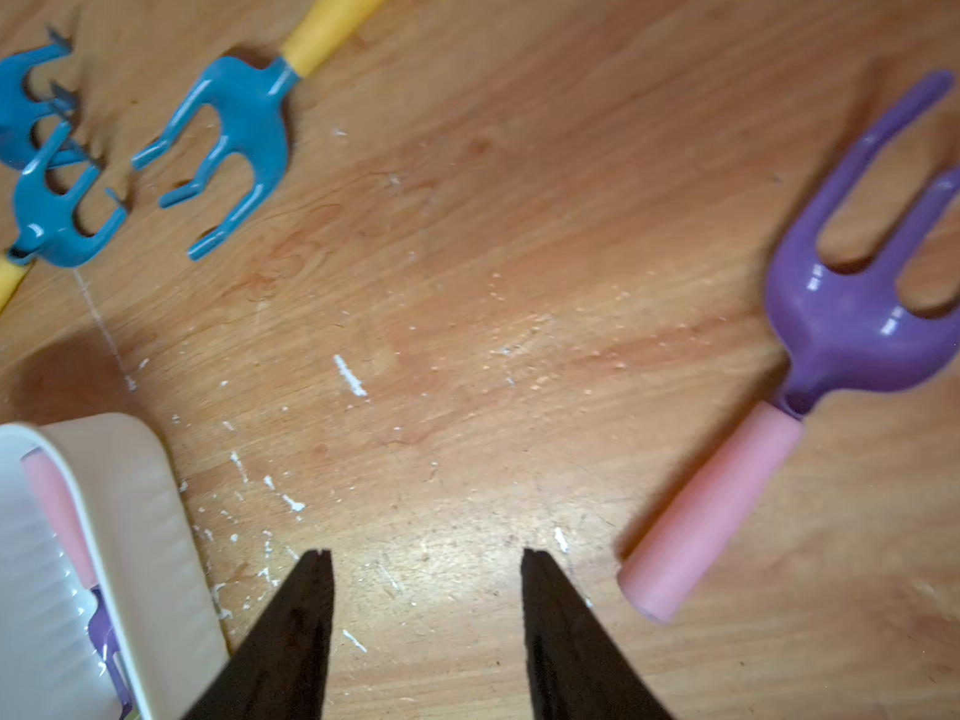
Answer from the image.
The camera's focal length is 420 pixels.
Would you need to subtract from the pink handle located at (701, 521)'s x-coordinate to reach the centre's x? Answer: yes
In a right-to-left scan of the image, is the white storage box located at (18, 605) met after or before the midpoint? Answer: after
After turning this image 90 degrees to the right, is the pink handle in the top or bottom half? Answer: bottom
